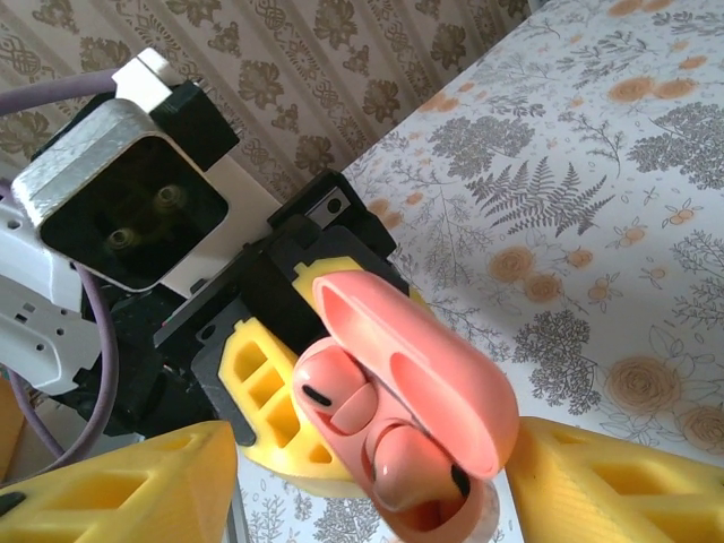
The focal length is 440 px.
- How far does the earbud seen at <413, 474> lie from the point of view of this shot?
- I'd say 3 in.
